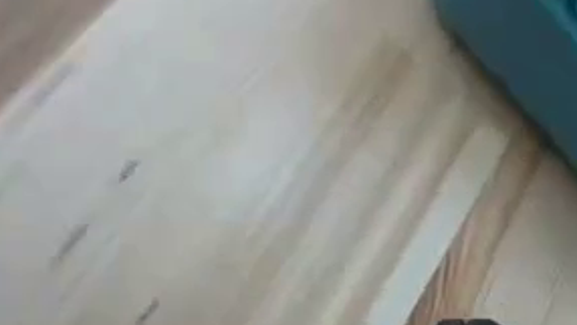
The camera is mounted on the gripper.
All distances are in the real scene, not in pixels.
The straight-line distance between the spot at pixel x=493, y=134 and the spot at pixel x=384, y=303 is 53 millimeters.
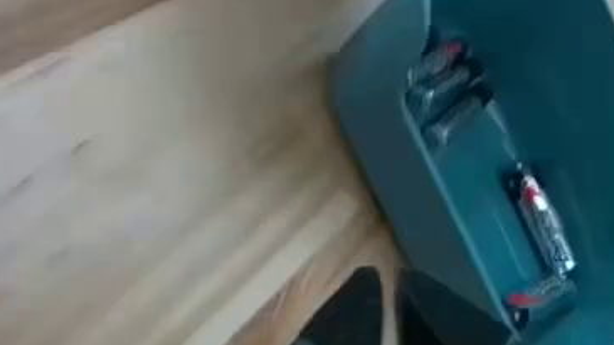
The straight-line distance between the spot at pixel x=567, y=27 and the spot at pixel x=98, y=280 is 187 millimeters.
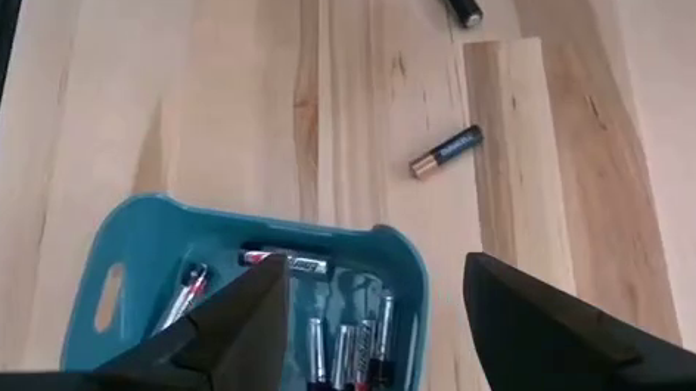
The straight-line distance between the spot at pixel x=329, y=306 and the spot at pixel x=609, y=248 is 147 millimeters.
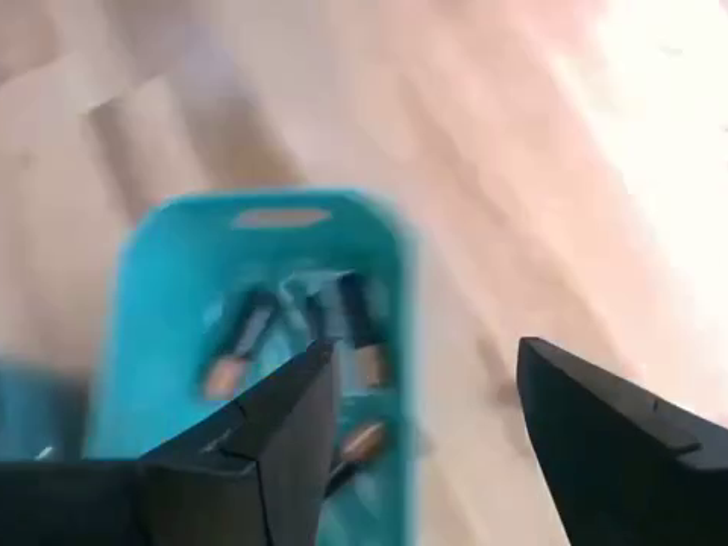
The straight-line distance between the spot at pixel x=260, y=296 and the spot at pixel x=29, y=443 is 120 millimeters.
